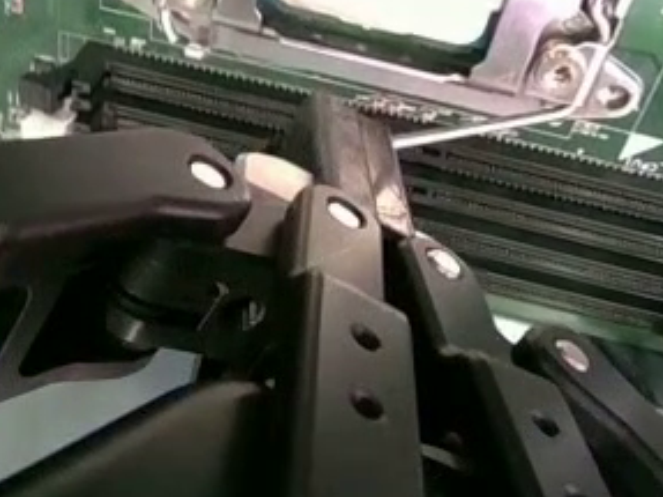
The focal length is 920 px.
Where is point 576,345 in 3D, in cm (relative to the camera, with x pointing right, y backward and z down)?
(3.4, -13.3, 1.4)

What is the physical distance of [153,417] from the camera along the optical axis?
8.3cm

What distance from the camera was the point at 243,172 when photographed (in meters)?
0.131

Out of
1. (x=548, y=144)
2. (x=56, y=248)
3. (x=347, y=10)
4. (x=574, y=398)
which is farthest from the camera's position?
(x=548, y=144)

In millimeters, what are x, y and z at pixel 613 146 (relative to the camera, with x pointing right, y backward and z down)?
(55, -182, -20)

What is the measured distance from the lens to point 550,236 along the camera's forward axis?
19.8 centimetres

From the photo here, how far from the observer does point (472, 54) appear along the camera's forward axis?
0.547ft

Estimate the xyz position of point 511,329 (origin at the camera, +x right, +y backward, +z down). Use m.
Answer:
(0.041, -0.216, 0.019)

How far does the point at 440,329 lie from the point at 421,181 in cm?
8.2

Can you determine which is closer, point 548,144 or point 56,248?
point 56,248

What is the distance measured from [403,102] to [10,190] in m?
0.103

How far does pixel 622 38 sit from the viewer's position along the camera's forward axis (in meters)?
0.167

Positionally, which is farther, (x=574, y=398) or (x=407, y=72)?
(x=407, y=72)

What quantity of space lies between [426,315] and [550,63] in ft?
0.226

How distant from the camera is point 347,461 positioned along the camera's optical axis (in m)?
0.078

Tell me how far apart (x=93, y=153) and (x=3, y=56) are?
0.320 feet

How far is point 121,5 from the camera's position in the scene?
0.177 metres

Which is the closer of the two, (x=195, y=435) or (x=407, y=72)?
(x=195, y=435)

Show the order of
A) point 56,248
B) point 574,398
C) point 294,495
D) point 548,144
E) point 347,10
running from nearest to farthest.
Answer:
point 294,495 → point 56,248 → point 574,398 → point 347,10 → point 548,144

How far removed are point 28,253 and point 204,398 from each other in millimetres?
23

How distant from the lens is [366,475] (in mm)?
77

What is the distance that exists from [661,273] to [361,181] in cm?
8.7

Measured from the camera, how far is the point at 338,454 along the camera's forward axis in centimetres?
7.8
